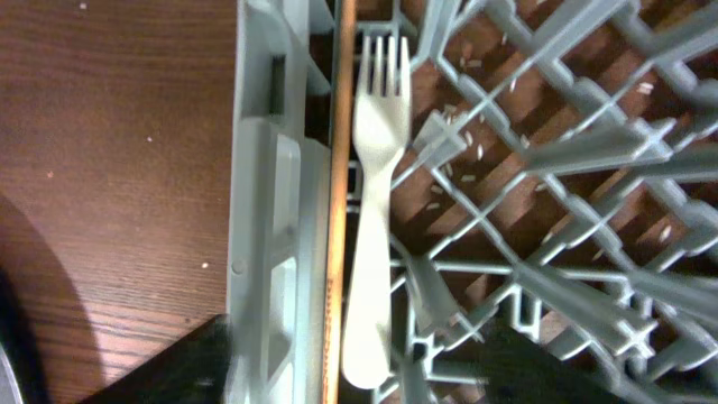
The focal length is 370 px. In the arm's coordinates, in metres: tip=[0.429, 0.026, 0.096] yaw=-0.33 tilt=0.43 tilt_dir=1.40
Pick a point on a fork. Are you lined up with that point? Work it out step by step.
Fork: at (383, 107)
Where the gripper would land: (368, 275)
Error right in the image ≈ 0.006 m
Error up in the image ≈ 0.078 m
Image right, in the arm's axes = (cos(yaw), sin(yaw)) = (cos(-0.33), sin(-0.33)) = (0.946, -0.324)
Image up, in the arm's axes = (-sin(yaw), cos(yaw)) = (0.324, 0.946)
Move = error right × image right + error up × image up = 0.006 × (0.946, -0.324) + 0.078 × (0.324, 0.946) = (0.031, 0.072) m
New position = tip + move = (0.429, 0.026) + (0.031, 0.072) = (0.460, 0.098) m
Length of the move = √(0.031² + 0.072²) = 0.078 m
Lined up (within 0.02 m)? 0.078 ≥ 0.02, so no
